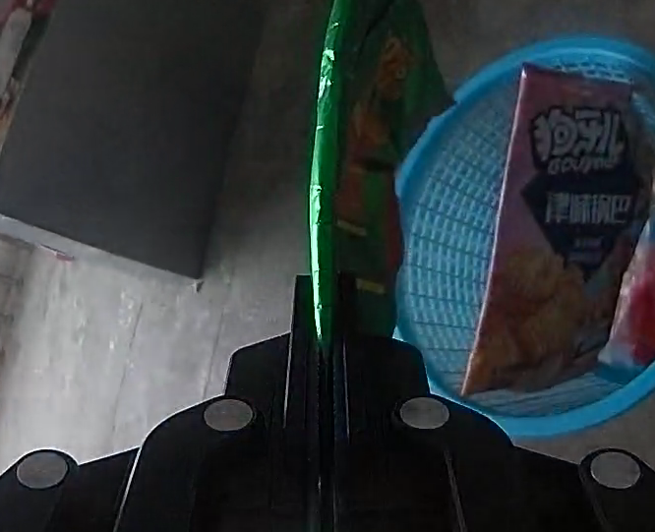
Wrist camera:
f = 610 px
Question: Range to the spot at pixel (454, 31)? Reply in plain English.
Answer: The spot at pixel (454, 31) has a depth from the camera of 72.3 cm.

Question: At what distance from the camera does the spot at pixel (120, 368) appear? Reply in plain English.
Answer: Along the camera's viewing axis, the spot at pixel (120, 368) is 119.3 cm out.

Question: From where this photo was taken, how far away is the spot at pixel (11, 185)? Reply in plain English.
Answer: The distance from the camera to the spot at pixel (11, 185) is 81.8 cm.

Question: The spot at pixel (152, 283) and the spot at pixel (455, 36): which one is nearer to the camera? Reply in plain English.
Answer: Between the spot at pixel (455, 36) and the spot at pixel (152, 283), the nearer to the camera turns out to be the spot at pixel (455, 36).

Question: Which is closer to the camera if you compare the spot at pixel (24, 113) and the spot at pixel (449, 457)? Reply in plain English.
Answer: Comparing the spot at pixel (24, 113) with the spot at pixel (449, 457), the nearer to the camera is the spot at pixel (449, 457).

